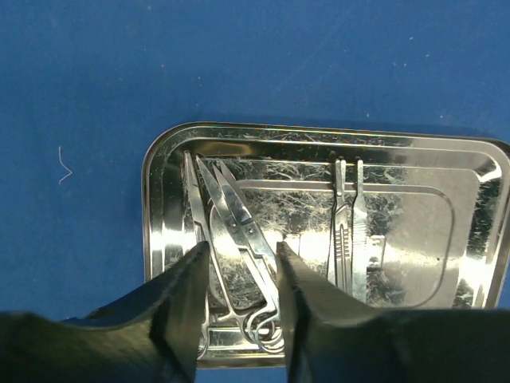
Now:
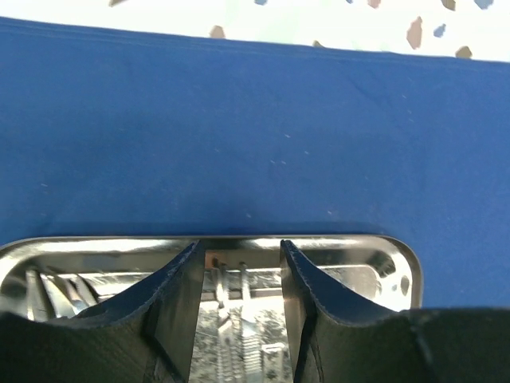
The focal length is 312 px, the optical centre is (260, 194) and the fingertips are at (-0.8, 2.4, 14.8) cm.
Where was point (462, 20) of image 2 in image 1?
out of view
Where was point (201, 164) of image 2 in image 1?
[330, 63]
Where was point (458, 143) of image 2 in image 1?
out of view
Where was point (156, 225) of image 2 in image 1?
[287, 118]
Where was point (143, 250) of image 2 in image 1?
[275, 141]
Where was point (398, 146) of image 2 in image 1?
out of view
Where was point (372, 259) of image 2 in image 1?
[475, 163]
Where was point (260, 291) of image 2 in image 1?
[371, 186]
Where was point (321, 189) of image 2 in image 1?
[436, 93]
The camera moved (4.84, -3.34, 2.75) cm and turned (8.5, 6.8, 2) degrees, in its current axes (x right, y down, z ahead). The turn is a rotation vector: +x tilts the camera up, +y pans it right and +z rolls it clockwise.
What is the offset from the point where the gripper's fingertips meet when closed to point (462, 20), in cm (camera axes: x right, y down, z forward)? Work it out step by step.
Same point in image 1: out of view, so can't triangulate
Estimated depth ~ 20.3 cm
Right of the camera ~ 13.4 cm
Down from the camera ~ -11.5 cm
From the fingertips = (right, down, depth) - fingertips = (13.4, -11.5, 20.3) - (-0.8, 2.4, 14.8) = (14.2, -13.9, 5.5) cm
Between the fingers? no
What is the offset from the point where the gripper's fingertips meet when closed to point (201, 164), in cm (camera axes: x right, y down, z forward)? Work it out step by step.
Same point in image 1: (330, 63)
Lens distortion: small
With the camera's turn undone = (330, 63) rotated by (-8.5, -6.8, -2) degrees = (286, 115)
Shift in x = 286 - 201 = 85 px
Pixels from centre = 286 - 260 = 26 px
Depth = (focal length * move right - pixels from centre * move ahead) / shift = (312 * 4.84 - 26 * 2.75) / 85 = (1510.08 - 71.5) / 85 = 1438.58 / 85 = 16.9 cm
Right of the camera = (x - centre x) * depth / focal length = (201 - 260) * 16.9 / 312 = -3.2 cm
Down from the camera = (y - centre y) * depth / focal length = (164 - 194) * 16.9 / 312 = -1.6 cm
From the fingertips = (right, down, depth) - fingertips = (-3.2, -1.6, 16.9) - (-0.8, 2.4, 14.8) = (-2.4, -4.0, 2.1) cm
Between the fingers? no
